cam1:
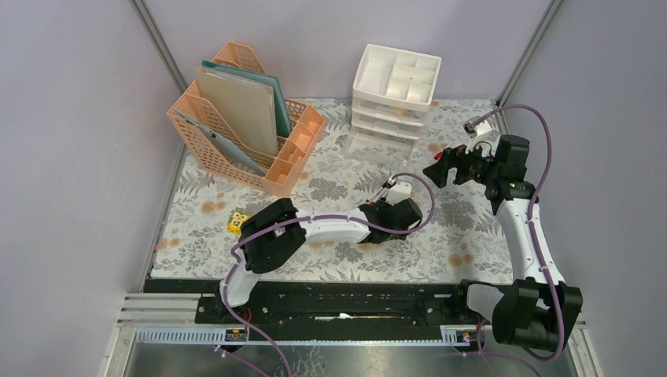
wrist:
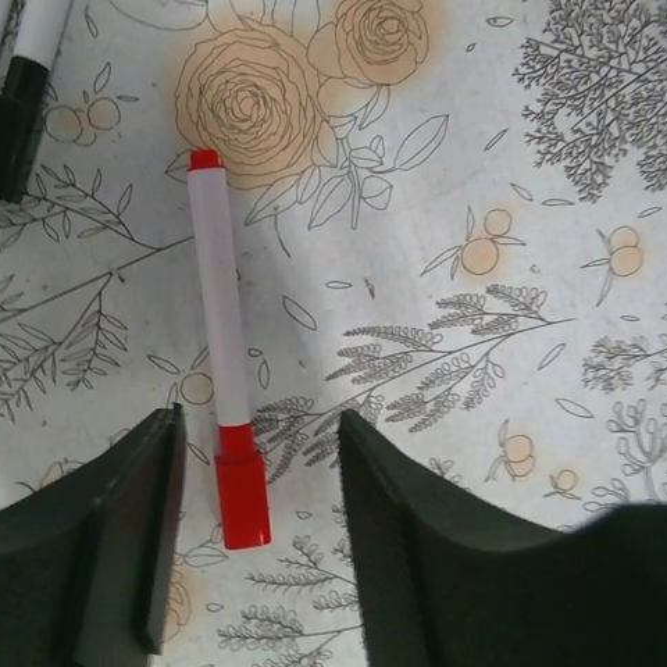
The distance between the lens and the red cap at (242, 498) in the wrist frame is 16.0 cm.
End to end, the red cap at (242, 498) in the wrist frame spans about 3.3 cm.
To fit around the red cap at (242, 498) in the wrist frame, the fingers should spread 1.3 cm.
